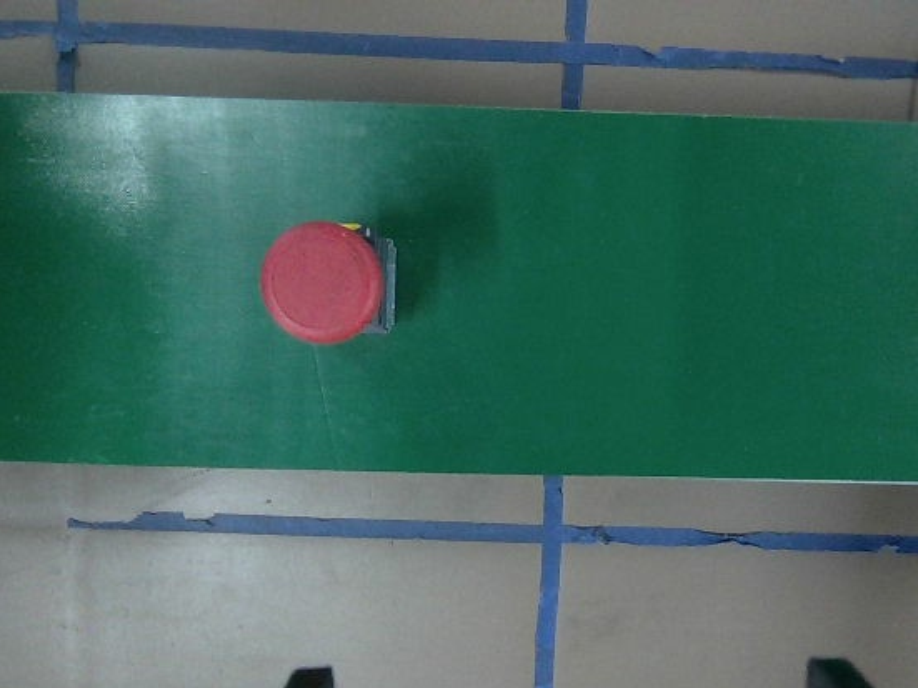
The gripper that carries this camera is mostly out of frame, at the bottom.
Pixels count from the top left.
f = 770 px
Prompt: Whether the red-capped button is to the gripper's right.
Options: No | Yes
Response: No

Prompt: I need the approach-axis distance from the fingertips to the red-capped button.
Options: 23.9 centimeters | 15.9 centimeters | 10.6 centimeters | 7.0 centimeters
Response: 10.6 centimeters

